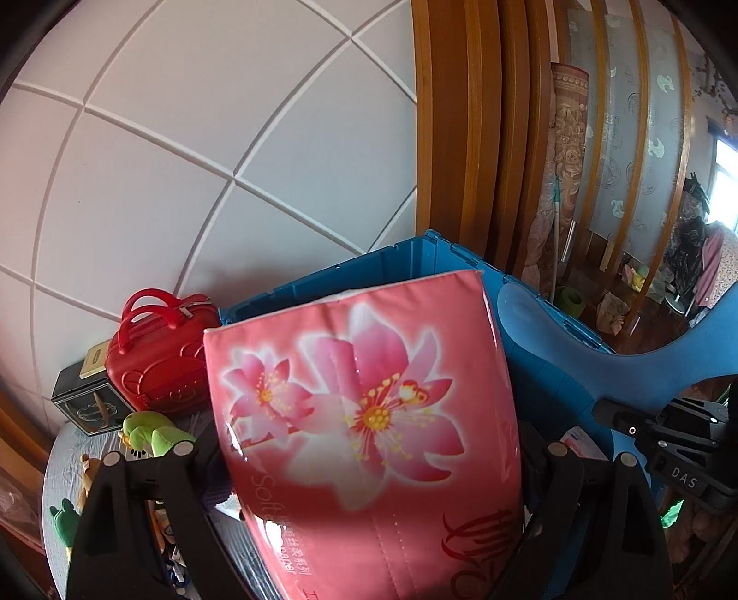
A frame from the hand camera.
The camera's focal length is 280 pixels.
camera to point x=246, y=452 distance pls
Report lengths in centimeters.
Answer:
7.3 centimeters
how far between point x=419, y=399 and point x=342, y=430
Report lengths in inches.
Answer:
0.9 inches
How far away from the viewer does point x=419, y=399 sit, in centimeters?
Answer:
7.3 centimeters
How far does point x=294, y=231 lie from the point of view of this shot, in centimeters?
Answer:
64.5 centimeters
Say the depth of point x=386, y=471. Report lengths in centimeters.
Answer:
6.9 centimeters
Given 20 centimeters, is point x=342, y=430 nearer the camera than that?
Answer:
yes
